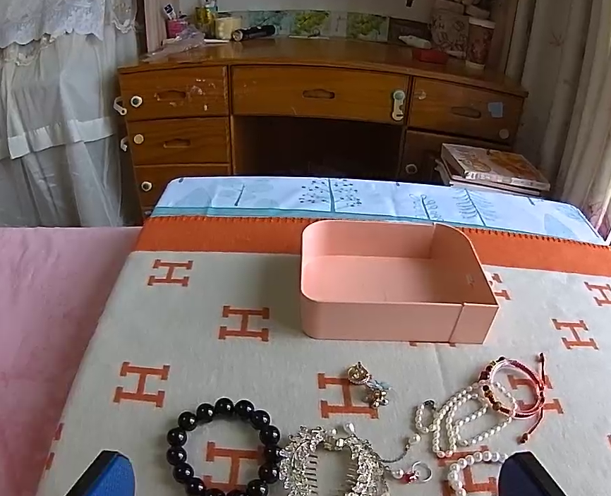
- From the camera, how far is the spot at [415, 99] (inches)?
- 45.2 inches
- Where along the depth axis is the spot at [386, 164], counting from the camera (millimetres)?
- 1540 millimetres
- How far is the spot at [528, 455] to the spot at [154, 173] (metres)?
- 1.390 metres
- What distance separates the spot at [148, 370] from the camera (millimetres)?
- 350 millimetres
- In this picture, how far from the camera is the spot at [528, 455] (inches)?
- 3.6 inches
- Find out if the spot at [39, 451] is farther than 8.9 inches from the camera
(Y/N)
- Y
